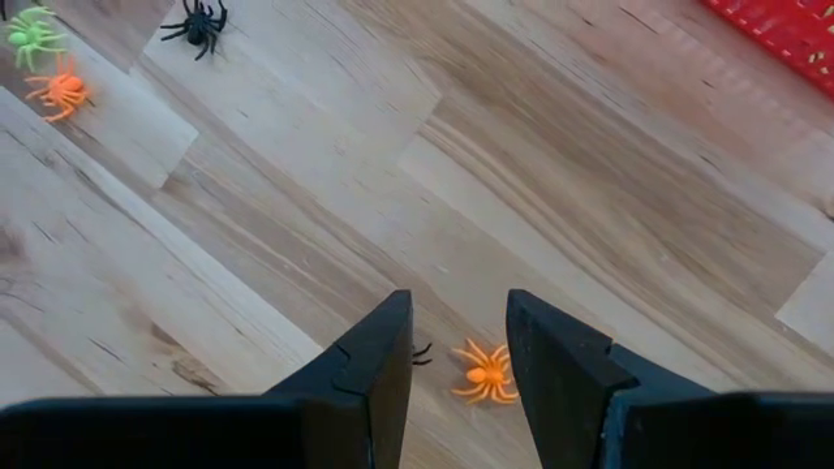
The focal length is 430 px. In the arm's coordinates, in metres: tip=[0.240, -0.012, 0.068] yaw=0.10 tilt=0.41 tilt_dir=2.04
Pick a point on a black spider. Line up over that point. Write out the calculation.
Black spider: pixel (201, 26)
Spot straight below the gripper: (478, 282)
Error right in the picture ≈ -0.133 m
Error up in the picture ≈ 0.123 m
Picture right, in the arm's axes = (cos(yaw), sin(yaw)) = (cos(0.10), sin(0.10)) = (0.995, 0.100)
Picture up, in the arm's axes = (-sin(yaw), cos(yaw)) = (-0.100, 0.995)
Move = error right * picture right + error up * picture up = -0.133 * (0.995, 0.100) + 0.123 * (-0.100, 0.995) = (-0.145, 0.109) m
Target = tip + move = (0.240, -0.012) + (-0.145, 0.109) = (0.095, 0.097) m
Length of the move = sqrt((-0.145)^2 + 0.109^2) = 0.181 m
Lined up before the move (within 0.02 m)? 0.181 >= 0.02, so no
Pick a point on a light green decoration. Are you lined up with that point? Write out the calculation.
Light green decoration: pixel (30, 37)
Spot straight below the gripper: (478, 282)
Error right in the picture ≈ -0.226 m
Error up in the picture ≈ 0.122 m
Picture right, in the arm's axes = (cos(yaw), sin(yaw)) = (cos(0.10), sin(0.10)) = (0.995, 0.100)
Picture up, in the arm's axes = (-sin(yaw), cos(yaw)) = (-0.100, 0.995)
Move = error right * picture right + error up * picture up = -0.226 * (0.995, 0.100) + 0.122 * (-0.100, 0.995) = (-0.237, 0.099) m
Target = tip + move = (0.240, -0.012) + (-0.237, 0.099) = (0.003, 0.087) m
Length of the move = sqrt((-0.237)^2 + 0.099^2) = 0.257 m
Lined up (within 0.02 m)? 0.257 >= 0.02, so no
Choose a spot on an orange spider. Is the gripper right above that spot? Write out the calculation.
Orange spider: pixel (485, 375)
Spot straight below the gripper: (478, 282)
Error right in the picture ≈ 0.004 m
Error up in the picture ≈ -0.042 m
Picture right, in the arm's axes = (cos(yaw), sin(yaw)) = (cos(0.10), sin(0.10)) = (0.995, 0.100)
Picture up, in the arm's axes = (-sin(yaw), cos(yaw)) = (-0.100, 0.995)
Move = error right * picture right + error up * picture up = 0.004 * (0.995, 0.100) + (-0.042) * (-0.100, 0.995) = (0.008, -0.041) m
Target = tip + move = (0.240, -0.012) + (0.008, -0.041) = (0.248, -0.053) m
Length of the move = sqrt(0.008^2 + (-0.041)^2) = 0.042 m
Lined up (within 0.02 m)? 0.042 >= 0.02, so no
